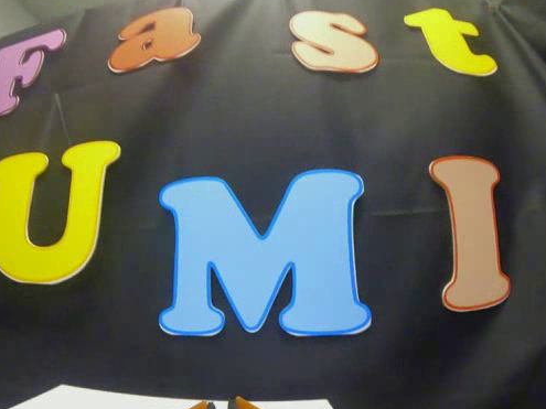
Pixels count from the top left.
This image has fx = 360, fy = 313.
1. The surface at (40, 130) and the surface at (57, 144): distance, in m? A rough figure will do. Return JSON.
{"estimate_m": 0.08}
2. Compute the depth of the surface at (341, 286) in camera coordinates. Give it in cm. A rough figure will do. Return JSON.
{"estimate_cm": 51}
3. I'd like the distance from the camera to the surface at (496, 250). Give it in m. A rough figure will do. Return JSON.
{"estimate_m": 0.52}
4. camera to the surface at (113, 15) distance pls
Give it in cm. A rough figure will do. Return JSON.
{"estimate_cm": 78}
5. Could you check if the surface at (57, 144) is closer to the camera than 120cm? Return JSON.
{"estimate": true}
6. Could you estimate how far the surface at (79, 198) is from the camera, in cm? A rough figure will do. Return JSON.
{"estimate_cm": 58}
